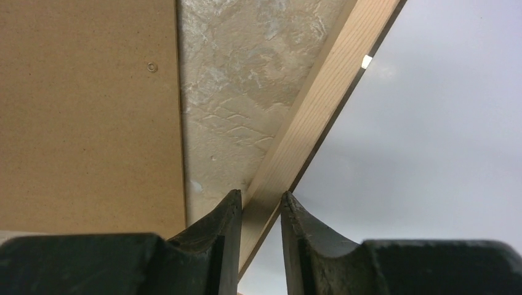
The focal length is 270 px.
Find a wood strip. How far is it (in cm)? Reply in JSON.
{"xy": [365, 15], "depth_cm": 11.3}
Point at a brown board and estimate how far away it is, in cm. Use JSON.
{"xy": [91, 165], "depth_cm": 15.3}
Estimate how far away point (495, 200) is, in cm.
16.4
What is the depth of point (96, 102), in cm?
13.9
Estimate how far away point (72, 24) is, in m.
0.125
